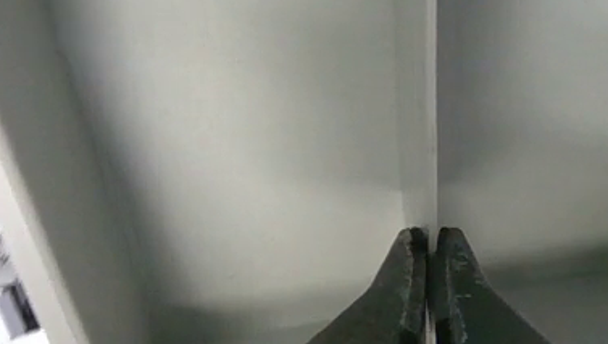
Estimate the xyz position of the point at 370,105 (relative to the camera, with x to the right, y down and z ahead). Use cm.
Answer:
(1.7, -1.6, 17.0)

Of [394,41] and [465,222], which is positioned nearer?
[394,41]

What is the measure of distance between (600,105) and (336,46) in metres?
0.07

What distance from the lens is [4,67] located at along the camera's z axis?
137 mm

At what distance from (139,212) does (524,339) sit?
11.7cm

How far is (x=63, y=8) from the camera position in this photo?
155 millimetres

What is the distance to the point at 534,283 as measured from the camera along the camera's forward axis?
0.19m

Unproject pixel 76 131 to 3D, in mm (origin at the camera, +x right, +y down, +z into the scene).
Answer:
(-48, -9, 162)

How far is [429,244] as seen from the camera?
0.13 meters

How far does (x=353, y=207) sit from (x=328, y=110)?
0.094ft

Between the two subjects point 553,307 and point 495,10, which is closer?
point 495,10

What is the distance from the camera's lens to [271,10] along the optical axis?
0.519ft

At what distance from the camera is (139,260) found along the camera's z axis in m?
0.19

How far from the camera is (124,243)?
182 millimetres

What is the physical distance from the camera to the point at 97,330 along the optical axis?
0.537 ft

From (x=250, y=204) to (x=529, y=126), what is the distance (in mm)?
73

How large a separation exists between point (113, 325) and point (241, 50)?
0.07 meters

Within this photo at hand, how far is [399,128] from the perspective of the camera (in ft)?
0.56

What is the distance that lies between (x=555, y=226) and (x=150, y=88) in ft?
0.36

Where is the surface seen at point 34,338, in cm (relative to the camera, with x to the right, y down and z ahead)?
(-10.7, 6.7, 30.8)

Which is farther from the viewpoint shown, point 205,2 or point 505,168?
point 505,168
